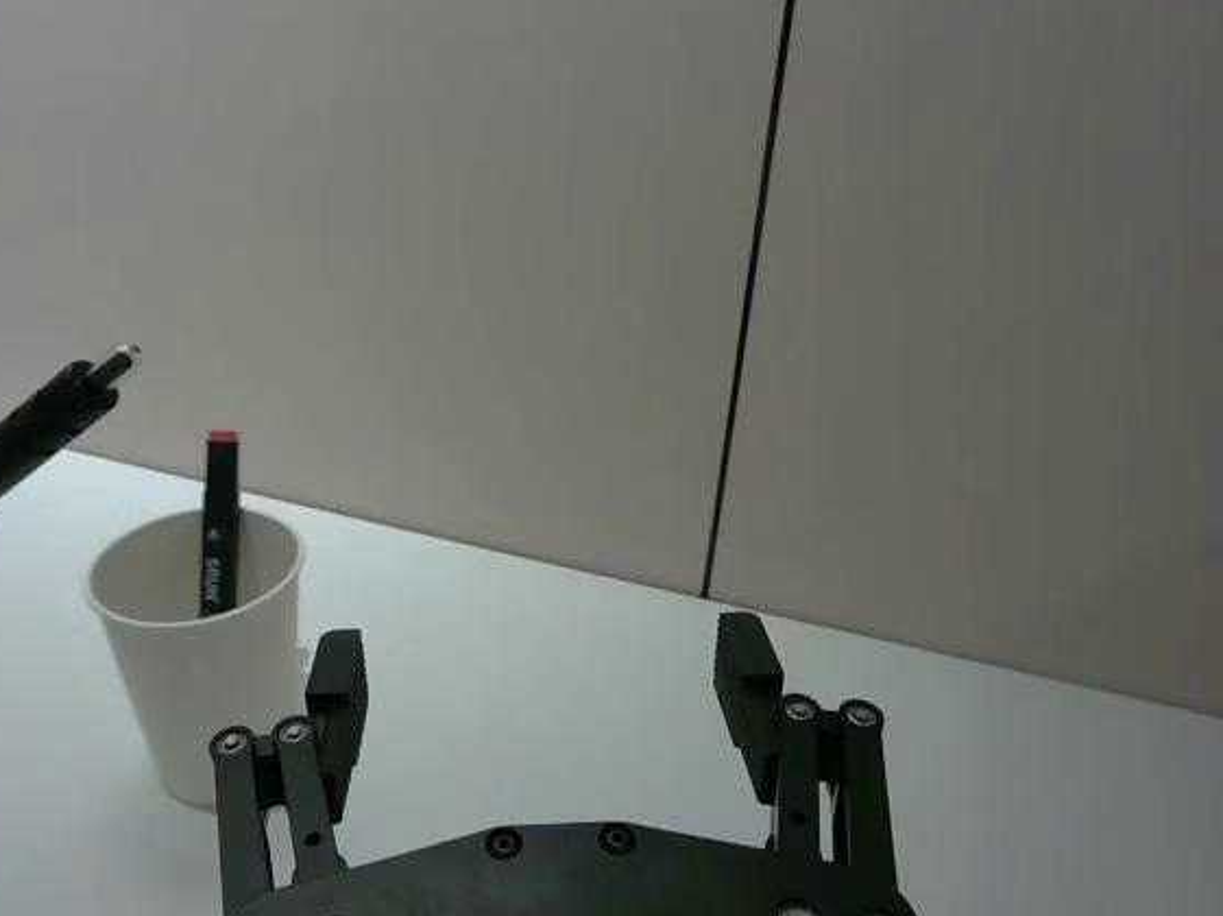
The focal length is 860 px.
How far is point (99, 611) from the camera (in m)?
0.358
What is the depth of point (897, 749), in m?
0.456
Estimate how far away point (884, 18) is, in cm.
36.9
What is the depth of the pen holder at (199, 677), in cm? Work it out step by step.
Physical size ≈ 7.7 cm
Edges: (126, 686), (294, 619)
Size in the image = √((294 − 126)² + (686 − 619)²) = 181 px
Distance = focal length × physical size / size in the image = 860 × 7.7 / 181 = 36.6 cm
